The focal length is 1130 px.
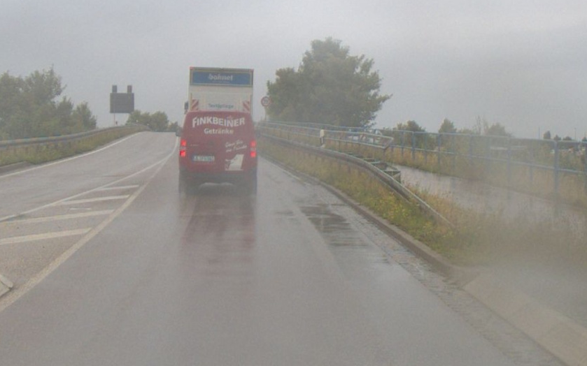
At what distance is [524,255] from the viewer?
13223mm

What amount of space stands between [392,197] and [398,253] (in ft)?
26.4

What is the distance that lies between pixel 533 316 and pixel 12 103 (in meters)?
55.5

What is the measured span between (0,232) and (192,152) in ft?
27.4

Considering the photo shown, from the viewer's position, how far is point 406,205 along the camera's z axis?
20696mm

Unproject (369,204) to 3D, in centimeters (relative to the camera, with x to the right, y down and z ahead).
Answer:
(154, 40, 2291)

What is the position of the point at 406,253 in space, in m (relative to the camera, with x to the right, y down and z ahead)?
(1.49, 0.90, 15.12)

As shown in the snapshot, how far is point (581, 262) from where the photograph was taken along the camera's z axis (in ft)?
35.8

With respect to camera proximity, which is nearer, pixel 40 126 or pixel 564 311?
pixel 564 311

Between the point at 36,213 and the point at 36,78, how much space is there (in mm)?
58215

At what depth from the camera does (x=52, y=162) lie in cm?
4304

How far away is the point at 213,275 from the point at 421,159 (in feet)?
50.1

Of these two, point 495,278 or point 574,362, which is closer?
point 574,362

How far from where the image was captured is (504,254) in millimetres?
13235

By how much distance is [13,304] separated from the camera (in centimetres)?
1039

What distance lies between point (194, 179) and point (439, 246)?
36.4 ft

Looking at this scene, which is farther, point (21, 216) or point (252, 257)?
point (252, 257)

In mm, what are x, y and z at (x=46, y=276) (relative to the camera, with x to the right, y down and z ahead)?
(-2721, 977, 12407)

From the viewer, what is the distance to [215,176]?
25497 millimetres

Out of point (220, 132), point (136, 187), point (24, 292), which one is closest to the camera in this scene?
point (24, 292)

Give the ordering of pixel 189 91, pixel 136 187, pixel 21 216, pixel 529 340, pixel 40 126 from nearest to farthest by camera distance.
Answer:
pixel 529 340 < pixel 21 216 < pixel 136 187 < pixel 189 91 < pixel 40 126

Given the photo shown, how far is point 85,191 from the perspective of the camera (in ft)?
91.4

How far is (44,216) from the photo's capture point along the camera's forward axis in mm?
20580
